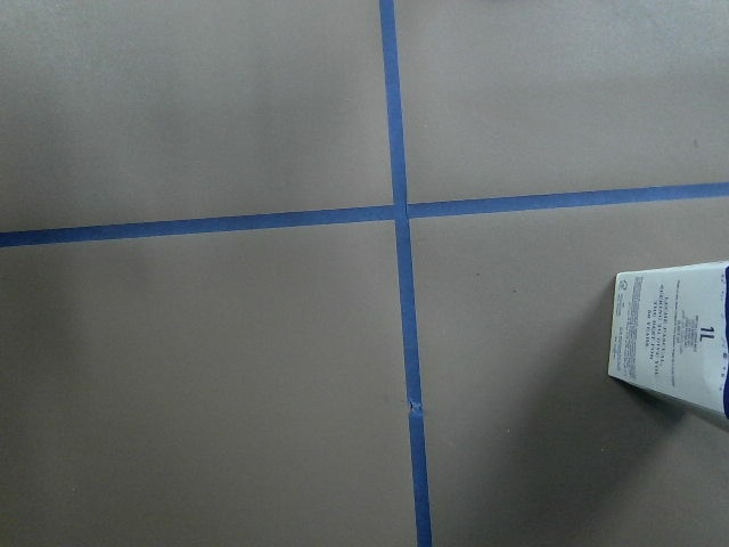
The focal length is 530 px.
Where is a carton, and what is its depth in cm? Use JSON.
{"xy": [669, 310], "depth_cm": 29.3}
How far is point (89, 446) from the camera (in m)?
0.357
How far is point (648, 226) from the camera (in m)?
0.359
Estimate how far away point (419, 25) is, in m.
0.362
